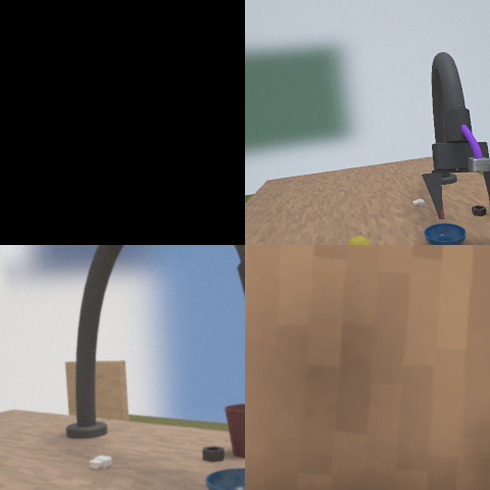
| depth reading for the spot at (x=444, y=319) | 18.6 centimetres |
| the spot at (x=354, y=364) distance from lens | 18.1 centimetres |
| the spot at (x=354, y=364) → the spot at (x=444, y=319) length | 3.4 centimetres |
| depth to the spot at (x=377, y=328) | 18.1 centimetres |
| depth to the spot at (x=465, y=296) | 18.7 centimetres |
